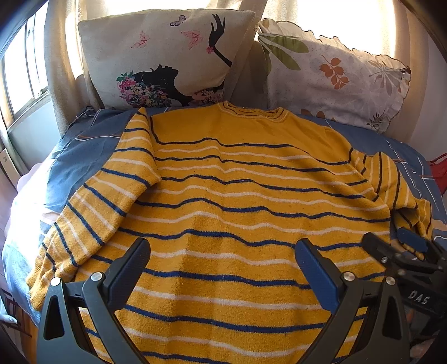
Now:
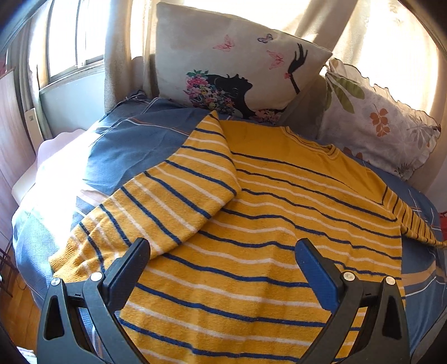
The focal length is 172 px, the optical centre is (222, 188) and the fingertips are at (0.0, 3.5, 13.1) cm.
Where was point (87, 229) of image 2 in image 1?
[47, 246]
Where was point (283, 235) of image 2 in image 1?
[202, 220]
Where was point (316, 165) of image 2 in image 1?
[256, 133]
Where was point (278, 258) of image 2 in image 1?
[196, 248]
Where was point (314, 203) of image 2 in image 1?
[249, 174]
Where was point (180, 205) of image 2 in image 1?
[105, 208]
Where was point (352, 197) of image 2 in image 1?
[303, 161]
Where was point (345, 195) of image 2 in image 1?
[295, 158]
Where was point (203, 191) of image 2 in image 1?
[120, 189]
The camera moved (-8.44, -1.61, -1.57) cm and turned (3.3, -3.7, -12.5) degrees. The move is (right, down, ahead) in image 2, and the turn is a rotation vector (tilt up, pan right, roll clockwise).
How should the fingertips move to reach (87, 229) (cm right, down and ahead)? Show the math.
Match in image 1: (47, 246)
Lens distortion: too large to triangulate
Depth by eye ≈ 16.4 cm
Right of the camera ≈ -17.1 cm
Down from the camera ≈ 5.2 cm
From the fingertips = (right, down, depth) - fingertips = (-17.1, 5.2, 16.4) - (0.0, 3.5, 13.1) = (-17.1, 1.7, 3.3) cm
Between the fingers? no
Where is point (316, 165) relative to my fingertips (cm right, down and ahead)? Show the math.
Match in image 1: (256, 133)
Lens distortion: too large to triangulate
Depth by eye ≈ 30.0 cm
Right of the camera ≈ 18.3 cm
Down from the camera ≈ -4.4 cm
From the fingertips = (right, down, depth) - fingertips = (18.3, -4.4, 30.0) - (0.0, 3.5, 13.1) = (18.3, -7.9, 16.9) cm
Between the fingers? no
